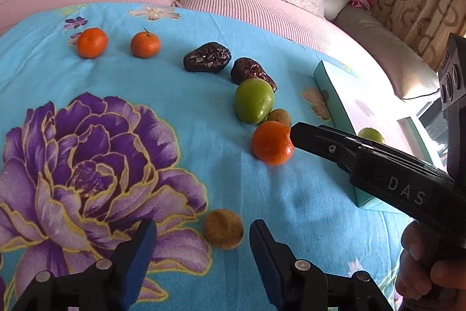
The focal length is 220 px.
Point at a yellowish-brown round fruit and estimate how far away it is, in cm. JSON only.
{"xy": [223, 228], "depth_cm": 12.0}
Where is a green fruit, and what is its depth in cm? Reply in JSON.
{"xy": [254, 96], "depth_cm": 17.9}
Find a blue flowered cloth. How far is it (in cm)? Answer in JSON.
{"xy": [42, 160], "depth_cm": 12.8}
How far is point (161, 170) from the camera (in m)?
0.149
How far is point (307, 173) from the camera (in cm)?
17.7
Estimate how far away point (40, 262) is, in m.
0.096
